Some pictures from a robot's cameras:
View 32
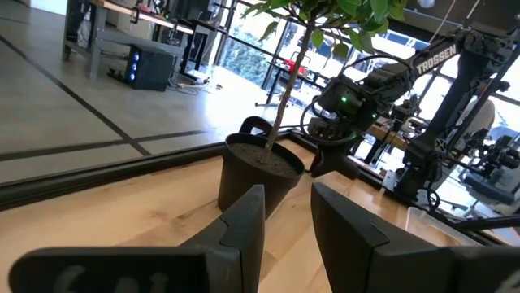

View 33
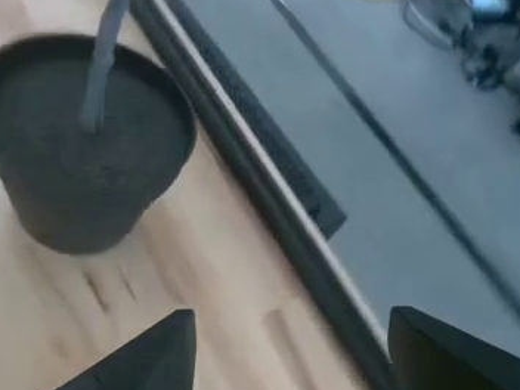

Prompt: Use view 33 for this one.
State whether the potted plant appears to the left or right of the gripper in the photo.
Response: left

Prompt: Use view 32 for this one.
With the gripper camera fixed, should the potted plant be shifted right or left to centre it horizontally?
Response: left

